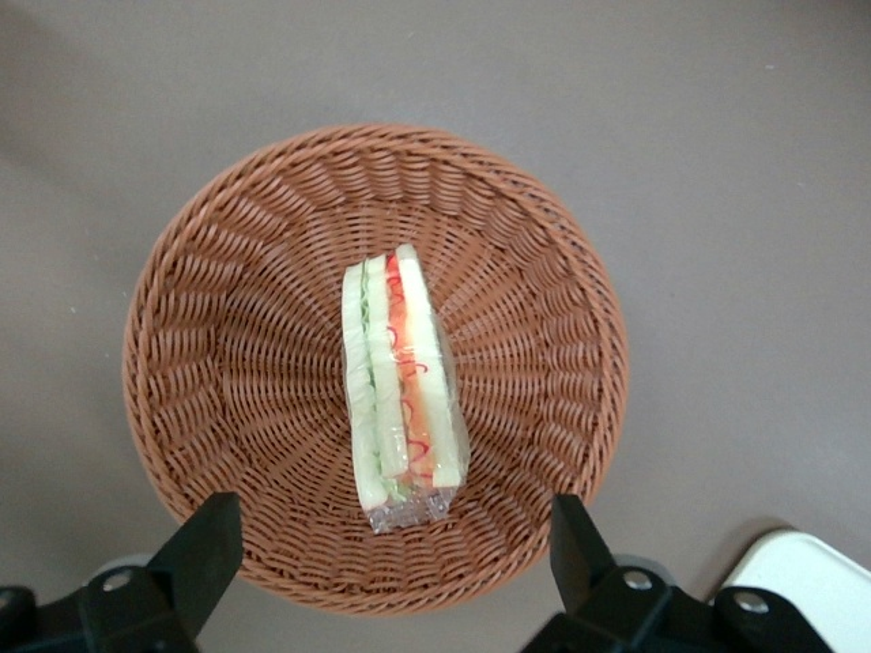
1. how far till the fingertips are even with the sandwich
0.100 m.
